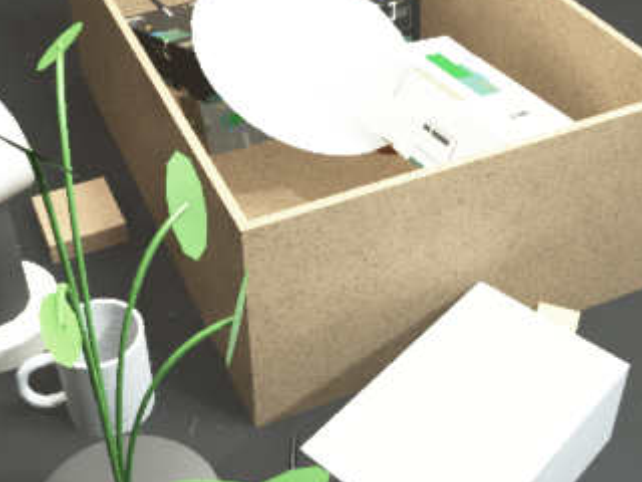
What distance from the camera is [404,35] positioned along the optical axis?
45.10 inches

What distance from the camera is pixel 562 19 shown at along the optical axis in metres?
0.942

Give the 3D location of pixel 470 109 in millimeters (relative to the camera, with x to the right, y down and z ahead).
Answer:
(130, -115, 868)

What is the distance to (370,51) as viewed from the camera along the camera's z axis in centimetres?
105.5

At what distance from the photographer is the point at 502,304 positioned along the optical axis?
2.705 feet

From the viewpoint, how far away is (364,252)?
30.12 inches

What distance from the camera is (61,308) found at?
393 mm

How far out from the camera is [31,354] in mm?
889

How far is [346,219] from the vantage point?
73.4 centimetres

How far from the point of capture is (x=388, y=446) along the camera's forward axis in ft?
2.373

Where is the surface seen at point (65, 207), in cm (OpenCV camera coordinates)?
(-26.5, -3.4, 101.6)
